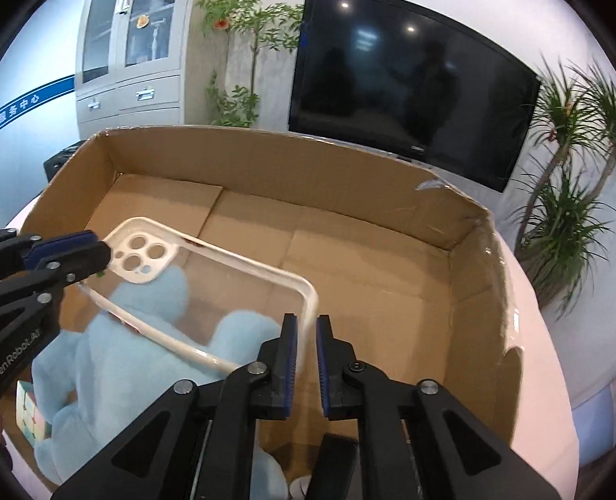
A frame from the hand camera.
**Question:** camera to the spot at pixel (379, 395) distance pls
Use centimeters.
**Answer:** Approx. 6.1 cm

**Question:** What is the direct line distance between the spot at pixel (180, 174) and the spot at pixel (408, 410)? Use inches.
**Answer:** Approx. 11.6 in

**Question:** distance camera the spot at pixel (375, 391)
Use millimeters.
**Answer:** Approx. 63 mm

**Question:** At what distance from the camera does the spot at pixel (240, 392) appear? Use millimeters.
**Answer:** Approx. 63 mm

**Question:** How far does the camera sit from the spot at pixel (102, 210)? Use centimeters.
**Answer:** Approx. 22.0 cm

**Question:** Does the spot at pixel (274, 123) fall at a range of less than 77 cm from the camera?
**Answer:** No

